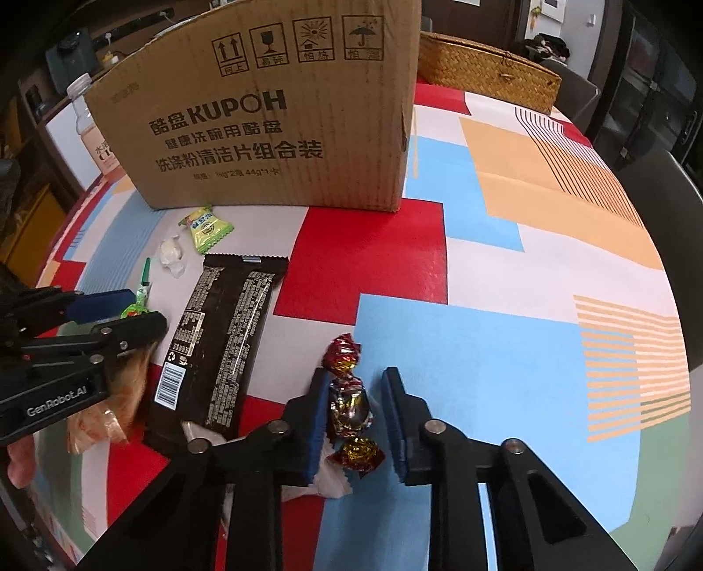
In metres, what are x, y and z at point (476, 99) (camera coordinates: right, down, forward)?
(0.185, -0.311, 0.299)

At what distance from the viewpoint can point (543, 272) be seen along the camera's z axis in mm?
155

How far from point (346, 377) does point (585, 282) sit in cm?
18.9

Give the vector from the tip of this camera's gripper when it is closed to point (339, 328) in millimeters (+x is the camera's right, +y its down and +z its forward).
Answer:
(-10, -23, 12)

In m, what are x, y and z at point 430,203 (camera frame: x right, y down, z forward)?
(0.054, -0.073, 0.183)

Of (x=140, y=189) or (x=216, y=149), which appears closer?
(x=216, y=149)

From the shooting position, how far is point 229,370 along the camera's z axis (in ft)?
0.384

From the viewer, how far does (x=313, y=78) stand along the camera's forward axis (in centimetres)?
9.3

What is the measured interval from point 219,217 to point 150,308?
0.087m

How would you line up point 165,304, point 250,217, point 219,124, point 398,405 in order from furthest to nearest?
1. point 250,217
2. point 165,304
3. point 219,124
4. point 398,405

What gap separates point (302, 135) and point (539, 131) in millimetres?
365

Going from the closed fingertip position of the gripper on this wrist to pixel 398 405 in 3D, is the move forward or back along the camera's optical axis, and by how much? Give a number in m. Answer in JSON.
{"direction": "back", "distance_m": 0.036}

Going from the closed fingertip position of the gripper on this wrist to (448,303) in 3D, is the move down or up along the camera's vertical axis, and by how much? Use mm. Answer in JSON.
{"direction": "up", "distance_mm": 36}

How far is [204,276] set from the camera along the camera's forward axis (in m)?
0.142

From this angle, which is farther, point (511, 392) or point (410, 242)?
point (410, 242)

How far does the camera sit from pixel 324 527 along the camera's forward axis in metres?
0.094

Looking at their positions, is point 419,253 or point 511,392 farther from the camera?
point 419,253

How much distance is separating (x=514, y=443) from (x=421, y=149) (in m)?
0.242

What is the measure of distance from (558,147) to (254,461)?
438 mm

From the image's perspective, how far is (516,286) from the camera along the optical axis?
150 mm

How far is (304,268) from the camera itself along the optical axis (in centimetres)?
15.9

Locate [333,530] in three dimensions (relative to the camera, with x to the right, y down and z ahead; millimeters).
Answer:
(-10, 107, 94)

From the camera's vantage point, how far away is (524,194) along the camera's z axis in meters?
0.192

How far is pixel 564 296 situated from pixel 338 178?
0.560 ft

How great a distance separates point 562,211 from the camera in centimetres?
18.5

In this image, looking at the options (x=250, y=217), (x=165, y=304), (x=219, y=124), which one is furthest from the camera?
(x=250, y=217)

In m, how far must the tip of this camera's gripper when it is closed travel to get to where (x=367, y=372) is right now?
0.005
